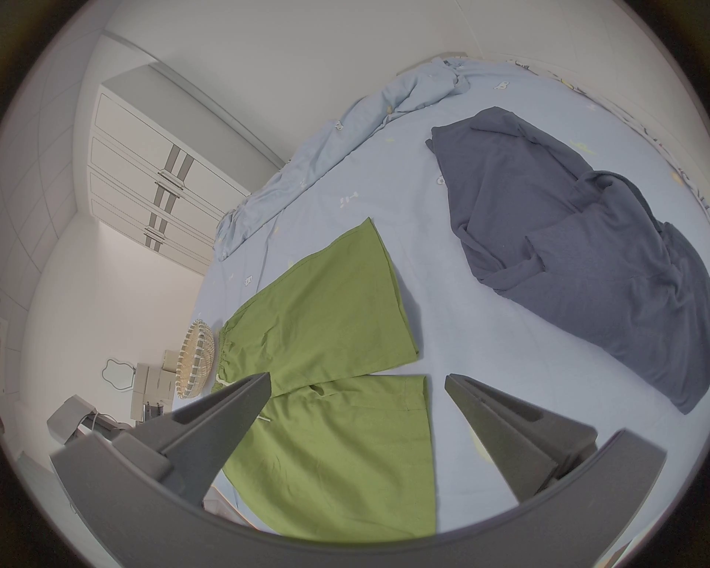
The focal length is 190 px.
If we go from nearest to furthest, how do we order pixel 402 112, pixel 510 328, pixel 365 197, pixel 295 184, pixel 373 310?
pixel 510 328
pixel 373 310
pixel 365 197
pixel 402 112
pixel 295 184

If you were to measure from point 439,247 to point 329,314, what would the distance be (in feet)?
0.581

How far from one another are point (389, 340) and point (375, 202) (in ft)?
0.859

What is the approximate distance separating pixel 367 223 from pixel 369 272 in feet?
0.339

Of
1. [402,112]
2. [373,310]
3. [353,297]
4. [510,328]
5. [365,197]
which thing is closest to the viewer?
[510,328]

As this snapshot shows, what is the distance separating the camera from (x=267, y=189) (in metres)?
0.691

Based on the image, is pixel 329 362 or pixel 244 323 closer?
pixel 329 362

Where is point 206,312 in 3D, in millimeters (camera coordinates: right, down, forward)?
(-687, 133, 750)

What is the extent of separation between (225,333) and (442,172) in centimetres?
63.0

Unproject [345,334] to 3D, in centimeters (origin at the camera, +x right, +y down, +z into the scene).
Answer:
(-1.1, 5.9, 22.1)

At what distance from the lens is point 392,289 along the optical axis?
0.750 ft

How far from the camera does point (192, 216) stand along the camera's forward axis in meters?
1.232

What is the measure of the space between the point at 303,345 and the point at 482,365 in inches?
9.07

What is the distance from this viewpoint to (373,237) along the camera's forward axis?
30.7 cm

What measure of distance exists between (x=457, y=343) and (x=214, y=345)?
64.4 centimetres

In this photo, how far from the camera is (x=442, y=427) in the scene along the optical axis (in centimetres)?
14.7

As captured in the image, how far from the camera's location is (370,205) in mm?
352

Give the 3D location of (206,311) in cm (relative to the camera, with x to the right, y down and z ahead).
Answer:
(-69.7, 12.8, 76.0)

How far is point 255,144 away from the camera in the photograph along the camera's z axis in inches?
49.29

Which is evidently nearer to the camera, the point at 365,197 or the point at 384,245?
the point at 384,245

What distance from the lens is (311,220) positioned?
0.466 m

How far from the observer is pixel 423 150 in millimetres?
334

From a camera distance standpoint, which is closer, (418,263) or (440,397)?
(440,397)
